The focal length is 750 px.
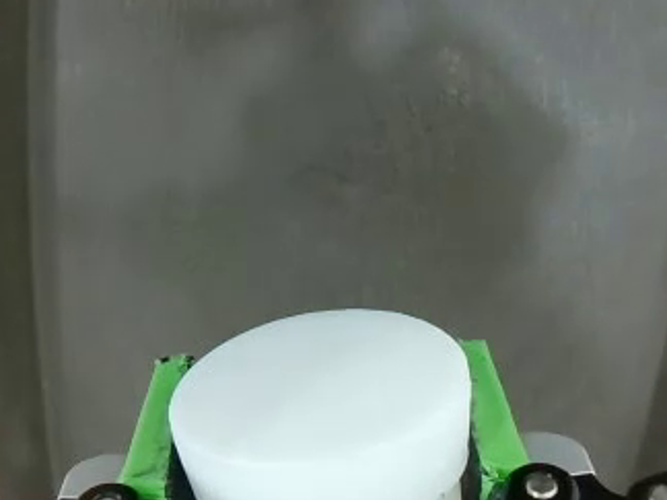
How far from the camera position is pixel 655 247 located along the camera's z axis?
26.2 centimetres

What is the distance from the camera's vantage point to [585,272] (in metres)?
0.267

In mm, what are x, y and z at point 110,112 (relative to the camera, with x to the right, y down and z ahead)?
(-82, -50, 263)

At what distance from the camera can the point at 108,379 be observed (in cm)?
29.6

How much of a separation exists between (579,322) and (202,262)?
14.4 cm

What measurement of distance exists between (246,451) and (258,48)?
17.4cm

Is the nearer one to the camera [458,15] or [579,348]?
[458,15]

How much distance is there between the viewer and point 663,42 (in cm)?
24.0

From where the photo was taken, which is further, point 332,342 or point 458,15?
point 458,15

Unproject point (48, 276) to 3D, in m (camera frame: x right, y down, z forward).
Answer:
(-0.113, 0.011, 0.283)

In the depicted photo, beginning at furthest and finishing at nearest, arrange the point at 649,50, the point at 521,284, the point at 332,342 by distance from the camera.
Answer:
the point at 521,284 → the point at 649,50 → the point at 332,342

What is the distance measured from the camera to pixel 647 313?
0.883ft

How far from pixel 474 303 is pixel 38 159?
17.4 cm

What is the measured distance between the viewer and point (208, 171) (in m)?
0.267

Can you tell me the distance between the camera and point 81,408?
0.989 ft

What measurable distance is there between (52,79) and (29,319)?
98mm

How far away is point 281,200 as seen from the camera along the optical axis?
0.268 m

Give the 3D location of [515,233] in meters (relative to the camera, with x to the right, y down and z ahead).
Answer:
(0.066, -0.006, 0.265)

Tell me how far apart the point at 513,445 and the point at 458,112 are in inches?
6.26

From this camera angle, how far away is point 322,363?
13.3cm

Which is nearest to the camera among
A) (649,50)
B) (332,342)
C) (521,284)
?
(332,342)

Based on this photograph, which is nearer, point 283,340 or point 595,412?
point 283,340

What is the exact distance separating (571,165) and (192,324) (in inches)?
6.05
